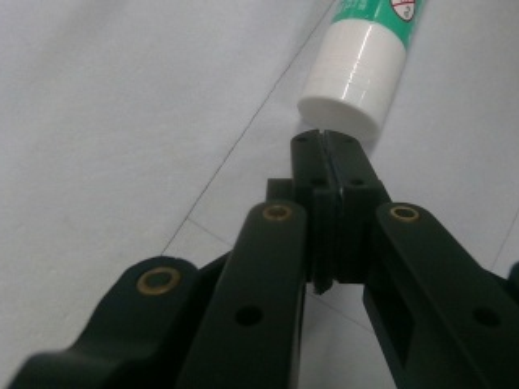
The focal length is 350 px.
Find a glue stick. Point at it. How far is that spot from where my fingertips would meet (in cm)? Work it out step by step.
Where the fingertips would meet: pixel (312, 179), depth ~ 10.8 cm
Glue stick: pixel (352, 80), depth ~ 9.9 cm
Ahead = object depth - fingertip depth = 9.9 - 10.8 = -0.9 cm
Right of the fingertips ~ 1.1 cm
Down from the fingertips ~ -2.7 cm
Distance = sqrt(ahead**2 + right**2 + down**2) = sqrt((-0.9)**2 + 1.1**2 + (-2.7)**2) = 3.1 cm
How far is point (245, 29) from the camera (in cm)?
12.0
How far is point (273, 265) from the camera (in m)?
0.062
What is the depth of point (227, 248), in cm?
10.8
